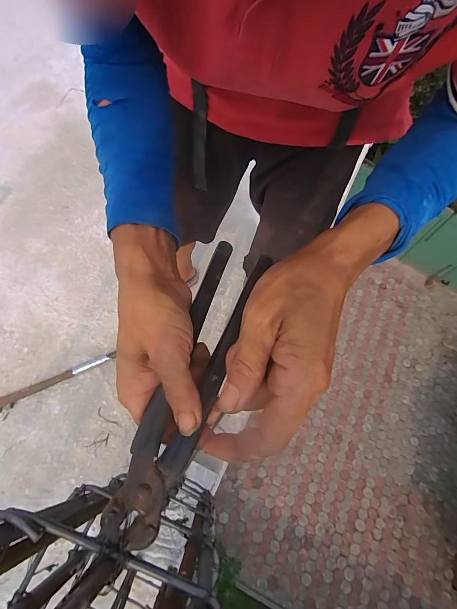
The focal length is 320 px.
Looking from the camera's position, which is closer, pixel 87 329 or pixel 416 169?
pixel 416 169

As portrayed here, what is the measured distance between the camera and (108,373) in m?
1.02

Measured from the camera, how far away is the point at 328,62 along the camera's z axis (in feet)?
0.76

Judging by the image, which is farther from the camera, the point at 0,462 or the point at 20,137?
the point at 20,137

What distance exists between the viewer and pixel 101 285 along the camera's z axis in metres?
1.12

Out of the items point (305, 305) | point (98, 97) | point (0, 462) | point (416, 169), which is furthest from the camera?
point (0, 462)

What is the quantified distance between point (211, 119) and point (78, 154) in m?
1.07

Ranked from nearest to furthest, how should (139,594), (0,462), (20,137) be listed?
(139,594) < (0,462) < (20,137)

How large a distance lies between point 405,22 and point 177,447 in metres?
0.32

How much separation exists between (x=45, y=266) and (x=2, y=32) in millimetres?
1426

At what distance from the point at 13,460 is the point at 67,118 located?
134.0cm

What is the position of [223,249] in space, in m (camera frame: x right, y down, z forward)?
(-0.005, -0.055, 0.318)

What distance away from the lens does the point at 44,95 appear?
1.47 meters

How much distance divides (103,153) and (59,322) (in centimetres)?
93.6

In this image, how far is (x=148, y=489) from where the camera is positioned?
22.0 cm

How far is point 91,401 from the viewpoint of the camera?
0.99m

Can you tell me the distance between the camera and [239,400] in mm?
198

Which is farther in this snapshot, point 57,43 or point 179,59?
point 57,43

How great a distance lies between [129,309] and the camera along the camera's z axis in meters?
0.23

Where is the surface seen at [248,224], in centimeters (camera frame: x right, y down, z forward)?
(8.0, -32.0, 128.0)

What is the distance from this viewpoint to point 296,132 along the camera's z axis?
0.47 metres

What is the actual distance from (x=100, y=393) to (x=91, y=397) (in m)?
0.03

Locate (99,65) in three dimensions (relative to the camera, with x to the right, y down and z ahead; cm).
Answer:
(-11.9, -22.0, 29.6)
